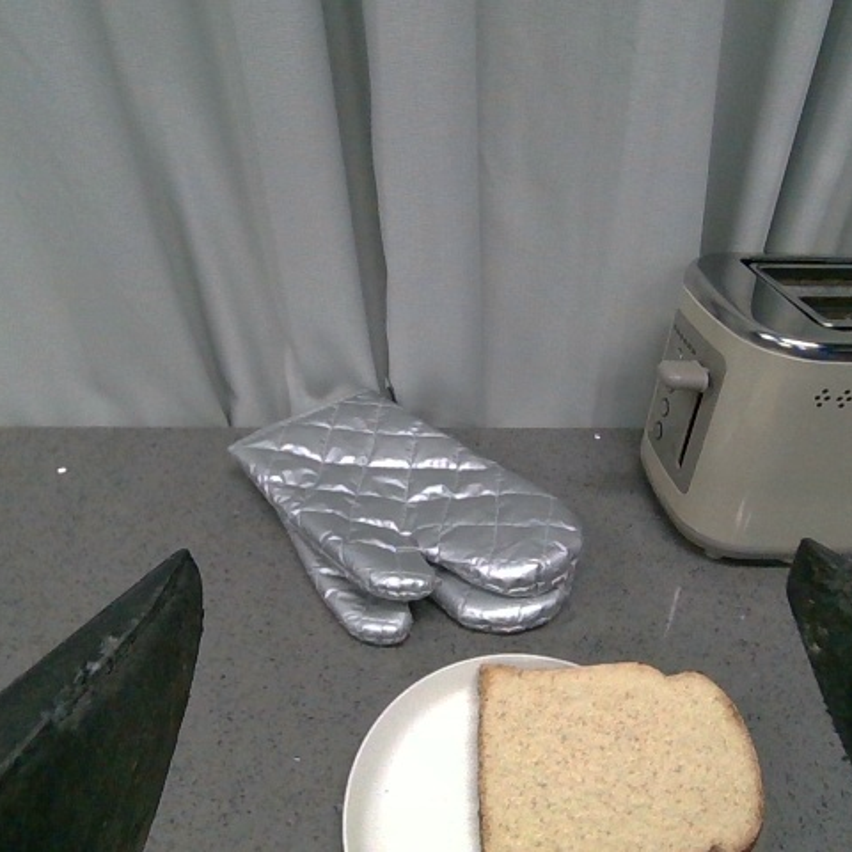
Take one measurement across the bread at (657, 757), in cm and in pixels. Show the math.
Real size: about 14.1 cm
Edges: (480, 757), (755, 757)
Size in pixels = 755 - 480 = 275 px
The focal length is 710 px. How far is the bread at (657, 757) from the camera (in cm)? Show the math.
Depth = focal length * real size / size in pixels = 710 * 14.1 / 275 = 36.4 cm
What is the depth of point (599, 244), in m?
0.575
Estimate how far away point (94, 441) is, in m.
0.643
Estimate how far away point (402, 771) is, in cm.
37.9
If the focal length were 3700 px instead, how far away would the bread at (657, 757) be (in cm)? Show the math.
Depth = focal length * real size / size in pixels = 3700 * 14.1 / 275 = 189.7 cm
